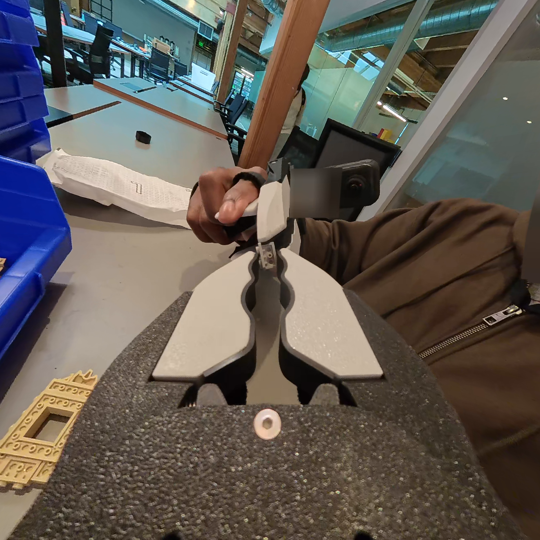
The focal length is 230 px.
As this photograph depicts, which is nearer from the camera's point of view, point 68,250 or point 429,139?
point 68,250

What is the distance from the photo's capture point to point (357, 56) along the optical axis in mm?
3627

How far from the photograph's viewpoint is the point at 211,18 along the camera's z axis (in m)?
4.703

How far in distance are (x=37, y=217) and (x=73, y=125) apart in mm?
782

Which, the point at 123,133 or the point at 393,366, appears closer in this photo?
the point at 393,366

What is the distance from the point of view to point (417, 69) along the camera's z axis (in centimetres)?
380.8

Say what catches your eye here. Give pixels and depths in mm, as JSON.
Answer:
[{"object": "glossy blue plastic bin", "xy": [29, 234], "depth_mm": 205}, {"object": "metal zip", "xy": [473, 327], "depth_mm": 267}, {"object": "grey table", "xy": [116, 263], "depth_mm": 272}, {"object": "tan studded plastic plate", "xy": [35, 432], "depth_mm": 141}, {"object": "pale grey plastic toy brick", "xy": [268, 258], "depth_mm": 143}, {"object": "brown sleeve", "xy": [423, 248], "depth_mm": 361}]

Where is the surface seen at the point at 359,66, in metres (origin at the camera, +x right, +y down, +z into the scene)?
(1.231, -2.817, 3.132)

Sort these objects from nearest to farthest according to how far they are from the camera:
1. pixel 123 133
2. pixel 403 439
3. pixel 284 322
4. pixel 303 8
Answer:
pixel 403 439 < pixel 284 322 < pixel 123 133 < pixel 303 8

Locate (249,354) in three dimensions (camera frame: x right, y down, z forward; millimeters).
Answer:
(-6, 26, 70)

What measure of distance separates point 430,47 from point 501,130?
11.286ft

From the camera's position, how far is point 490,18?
153.1cm

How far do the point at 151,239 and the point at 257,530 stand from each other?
349 millimetres

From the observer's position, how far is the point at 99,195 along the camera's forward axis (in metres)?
0.309

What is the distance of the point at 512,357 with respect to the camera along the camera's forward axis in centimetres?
23.5

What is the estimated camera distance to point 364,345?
2.82 inches

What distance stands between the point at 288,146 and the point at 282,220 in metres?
1.618

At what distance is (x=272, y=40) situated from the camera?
480.6 centimetres
